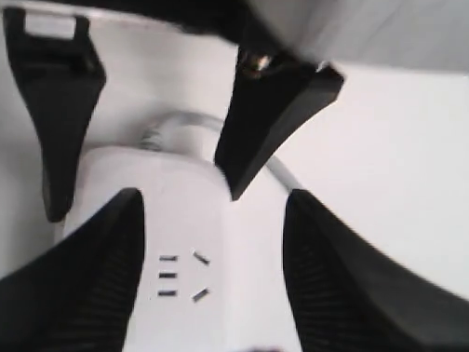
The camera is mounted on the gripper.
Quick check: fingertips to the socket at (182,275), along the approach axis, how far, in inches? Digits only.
2.0
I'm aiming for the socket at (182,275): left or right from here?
left
